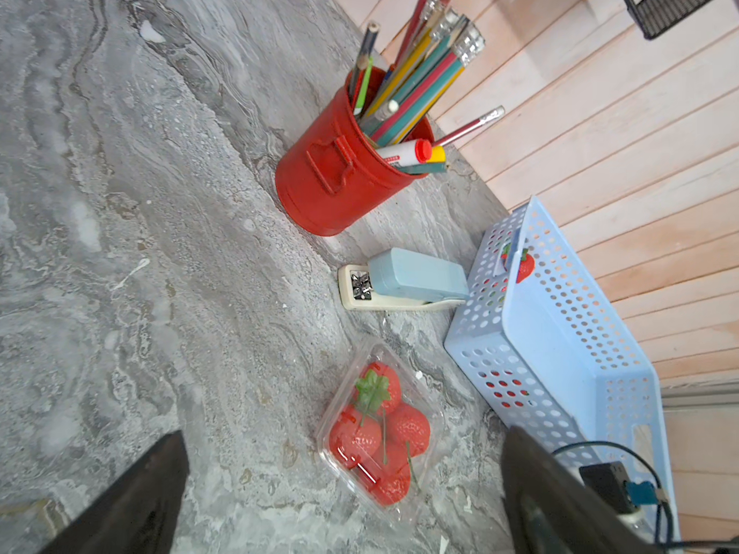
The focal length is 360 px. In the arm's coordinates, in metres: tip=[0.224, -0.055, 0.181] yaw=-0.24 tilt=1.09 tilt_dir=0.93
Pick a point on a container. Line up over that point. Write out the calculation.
Container: pixel (382, 467)
Where the gripper would land: (171, 445)
Gap right in the picture ≈ 0.136 m
Gap up in the picture ≈ -0.014 m
Picture right, in the arm's axes = (cos(yaw), sin(yaw)) = (cos(-0.24), sin(-0.24)) = (0.971, -0.238)
Picture up, in the arm's axes = (-sin(yaw), cos(yaw)) = (0.238, 0.971)
Move = gap right × picture right + gap up × picture up = 0.136 × (0.971, -0.238) + (-0.014) × (0.238, 0.971) = (0.129, -0.046) m
Goal = tip + move = (0.224, -0.055) + (0.129, -0.046) = (0.353, -0.101) m
Distance to move = √(0.129² + (-0.046)²) = 0.137 m
Lined up before the move (within 0.02 m)? 0.137 ≥ 0.02, so no
